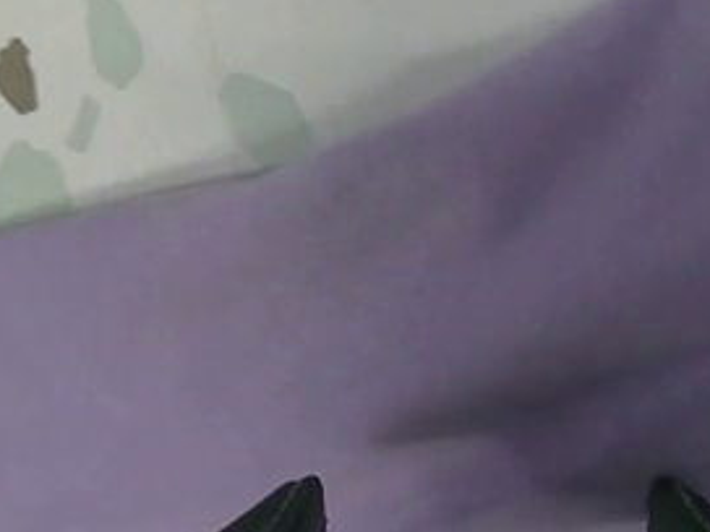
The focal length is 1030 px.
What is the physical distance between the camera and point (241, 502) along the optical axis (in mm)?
202

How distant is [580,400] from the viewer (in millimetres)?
165

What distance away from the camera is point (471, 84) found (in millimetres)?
154

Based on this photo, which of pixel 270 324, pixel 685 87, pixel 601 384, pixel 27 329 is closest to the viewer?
pixel 685 87

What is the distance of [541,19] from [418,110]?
2.3cm

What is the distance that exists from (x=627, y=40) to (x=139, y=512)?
13.6cm

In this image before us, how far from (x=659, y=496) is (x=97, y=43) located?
11.4 cm

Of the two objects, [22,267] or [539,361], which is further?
[22,267]

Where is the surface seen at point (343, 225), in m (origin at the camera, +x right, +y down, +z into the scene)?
(-0.002, -0.006, 0.170)

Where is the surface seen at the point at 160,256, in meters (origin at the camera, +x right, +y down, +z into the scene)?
(-0.034, -0.001, 0.187)

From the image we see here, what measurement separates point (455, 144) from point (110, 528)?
0.383 ft

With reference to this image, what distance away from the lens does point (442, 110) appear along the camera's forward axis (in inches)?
6.14

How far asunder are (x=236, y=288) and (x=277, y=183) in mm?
22

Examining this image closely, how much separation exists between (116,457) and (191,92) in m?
0.079

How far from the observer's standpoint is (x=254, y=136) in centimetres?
17.2

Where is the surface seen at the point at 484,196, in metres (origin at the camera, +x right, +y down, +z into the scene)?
(0.020, -0.010, 0.159)

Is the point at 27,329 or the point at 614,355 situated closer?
the point at 614,355

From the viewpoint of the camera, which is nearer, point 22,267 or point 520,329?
point 520,329

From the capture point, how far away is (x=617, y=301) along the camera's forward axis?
15.5 centimetres

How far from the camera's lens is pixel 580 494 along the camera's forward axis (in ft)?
0.563

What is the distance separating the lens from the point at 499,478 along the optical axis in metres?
0.177

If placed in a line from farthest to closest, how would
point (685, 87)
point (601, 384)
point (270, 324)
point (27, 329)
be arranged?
point (27, 329) → point (270, 324) → point (601, 384) → point (685, 87)

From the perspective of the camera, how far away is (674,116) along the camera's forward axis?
14.3 cm
